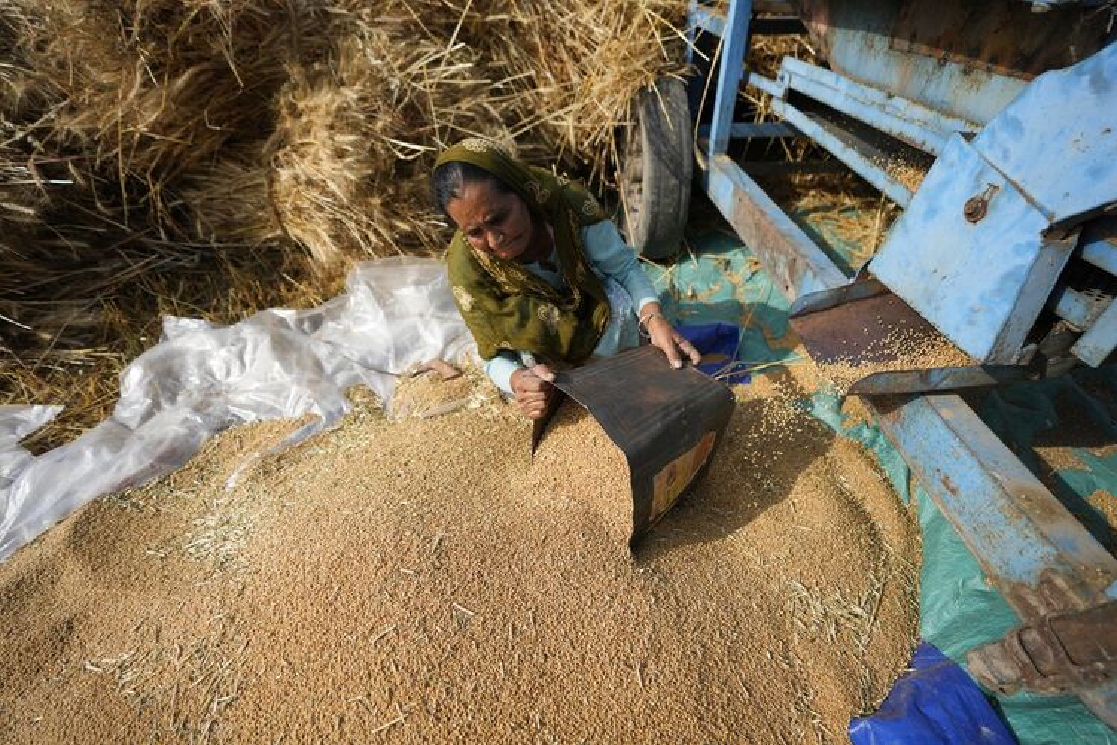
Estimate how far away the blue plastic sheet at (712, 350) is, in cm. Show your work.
Endpoints: (677, 330), (740, 331)
Actual span ~ 28.3 cm
Span in the image = sqrt((740 - 677)**2 + (331 - 330)**2) = 63 px
Focal length ~ 580 px
Depth = focal length * actual span / span in the image = 580 * 28.3 / 63 = 260.5 cm
